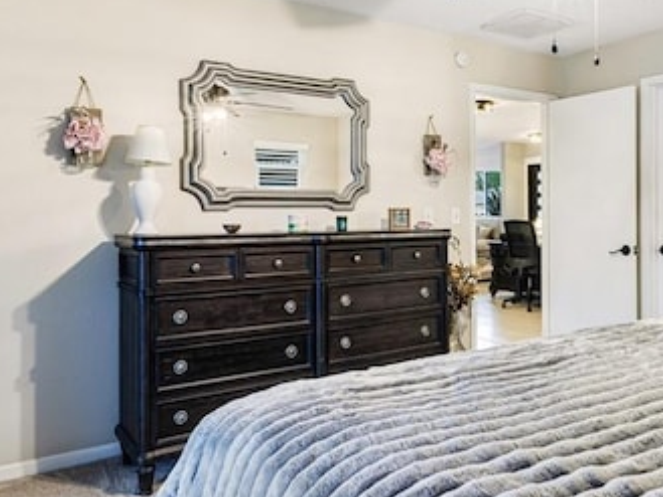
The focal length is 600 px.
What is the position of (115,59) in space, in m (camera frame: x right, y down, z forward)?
(-1.03, -0.95, 3.23)

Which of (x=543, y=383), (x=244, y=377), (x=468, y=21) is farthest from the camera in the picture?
(x=468, y=21)

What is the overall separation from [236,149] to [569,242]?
2.47 metres

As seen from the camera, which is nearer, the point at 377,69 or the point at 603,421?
the point at 603,421

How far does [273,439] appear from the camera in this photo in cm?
122

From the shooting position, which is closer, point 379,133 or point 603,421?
point 603,421

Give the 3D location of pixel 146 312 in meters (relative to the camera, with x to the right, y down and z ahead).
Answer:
(-0.76, 0.27, 2.79)

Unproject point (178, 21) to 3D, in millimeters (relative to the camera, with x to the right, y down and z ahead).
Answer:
(-773, -1201, 3344)

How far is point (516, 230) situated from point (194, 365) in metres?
5.56

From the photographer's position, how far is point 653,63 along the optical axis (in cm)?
373

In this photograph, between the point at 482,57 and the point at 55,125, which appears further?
the point at 482,57

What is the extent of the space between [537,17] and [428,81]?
2.70ft

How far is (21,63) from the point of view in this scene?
306cm

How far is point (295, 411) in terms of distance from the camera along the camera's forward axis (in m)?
1.31

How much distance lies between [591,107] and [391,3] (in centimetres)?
166

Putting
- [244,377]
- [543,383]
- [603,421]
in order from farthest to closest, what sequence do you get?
1. [244,377]
2. [543,383]
3. [603,421]

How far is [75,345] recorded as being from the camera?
3.22 meters

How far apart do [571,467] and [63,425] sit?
9.32 feet

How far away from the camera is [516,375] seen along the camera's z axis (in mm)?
1513

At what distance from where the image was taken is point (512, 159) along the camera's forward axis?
408 inches

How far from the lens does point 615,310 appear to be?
3.93m

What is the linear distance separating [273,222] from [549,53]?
257cm

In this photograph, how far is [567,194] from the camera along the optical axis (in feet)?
14.1
